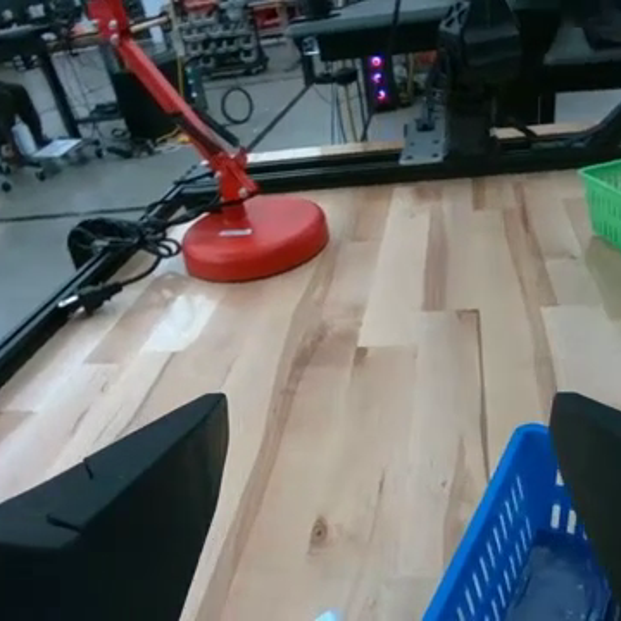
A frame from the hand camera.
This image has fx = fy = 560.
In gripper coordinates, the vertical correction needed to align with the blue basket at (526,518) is 4.3in down.
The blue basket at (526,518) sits 6.5in from the gripper's fingertips.
